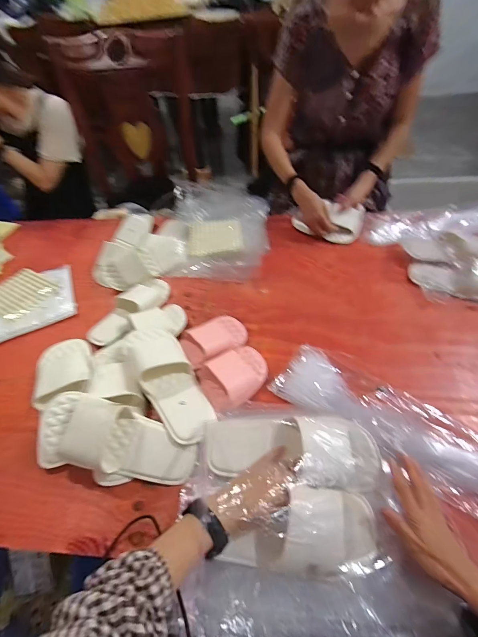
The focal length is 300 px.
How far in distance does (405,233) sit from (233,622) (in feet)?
2.955

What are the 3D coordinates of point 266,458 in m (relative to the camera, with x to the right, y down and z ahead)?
(0.047, 0.239, 0.504)

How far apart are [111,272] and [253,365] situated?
46.9 cm

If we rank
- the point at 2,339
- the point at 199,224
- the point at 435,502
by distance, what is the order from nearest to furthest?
the point at 435,502, the point at 2,339, the point at 199,224

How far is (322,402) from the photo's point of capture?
56.6cm

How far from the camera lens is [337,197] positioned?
90.6 centimetres

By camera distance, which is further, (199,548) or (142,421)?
(142,421)

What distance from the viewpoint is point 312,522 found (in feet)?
1.310

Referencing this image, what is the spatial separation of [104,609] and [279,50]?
1140mm

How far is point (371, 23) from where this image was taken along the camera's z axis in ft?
2.355

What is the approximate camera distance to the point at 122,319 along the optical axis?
0.731 meters

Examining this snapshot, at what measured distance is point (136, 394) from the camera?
567mm

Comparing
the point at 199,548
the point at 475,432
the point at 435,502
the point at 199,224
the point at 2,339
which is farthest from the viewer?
the point at 199,224

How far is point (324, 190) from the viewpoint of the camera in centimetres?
101.3

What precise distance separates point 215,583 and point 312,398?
12.61 inches

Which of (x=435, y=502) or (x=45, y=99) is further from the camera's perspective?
(x=45, y=99)

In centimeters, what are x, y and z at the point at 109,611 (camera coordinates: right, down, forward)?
(-11.8, 26.8, 27.1)

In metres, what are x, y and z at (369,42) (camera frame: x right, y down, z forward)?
(0.326, -0.691, 0.741)

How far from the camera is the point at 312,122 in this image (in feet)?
2.931

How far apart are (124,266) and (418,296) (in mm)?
748

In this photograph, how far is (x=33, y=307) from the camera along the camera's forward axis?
77.3 cm

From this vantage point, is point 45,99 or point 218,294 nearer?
point 218,294

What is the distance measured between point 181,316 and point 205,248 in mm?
282
